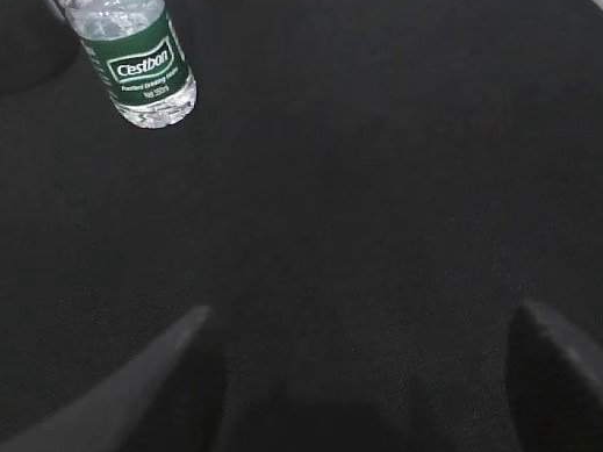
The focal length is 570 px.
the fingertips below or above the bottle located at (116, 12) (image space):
below
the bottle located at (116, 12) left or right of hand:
left
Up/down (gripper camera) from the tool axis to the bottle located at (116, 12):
up
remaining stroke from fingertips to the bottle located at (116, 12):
0.26 meters
